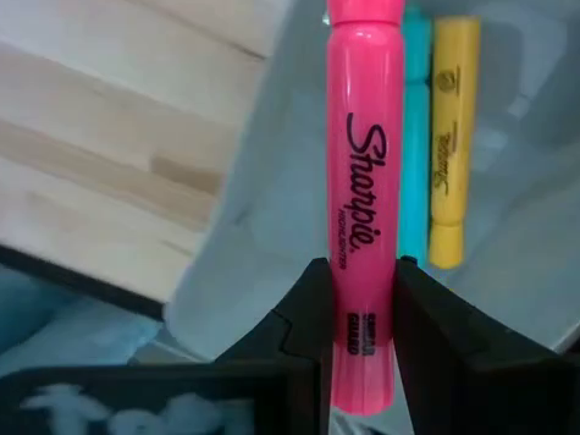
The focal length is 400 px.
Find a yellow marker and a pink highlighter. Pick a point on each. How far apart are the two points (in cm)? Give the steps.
Yellow marker: at (454, 141), depth ≈ 16.4 cm
Pink highlighter: at (364, 204), depth ≈ 8.7 cm
Offset across the image ≈ 5.2 cm
Depth offset = 16.4 − 8.7 = 7.7 cm
Straight-line distance = √(offset across the image² + depth offset²) = √(5.2² + 7.7²) = 9.3 cm
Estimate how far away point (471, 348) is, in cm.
6.2
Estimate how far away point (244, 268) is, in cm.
20.8
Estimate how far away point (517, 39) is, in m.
0.17
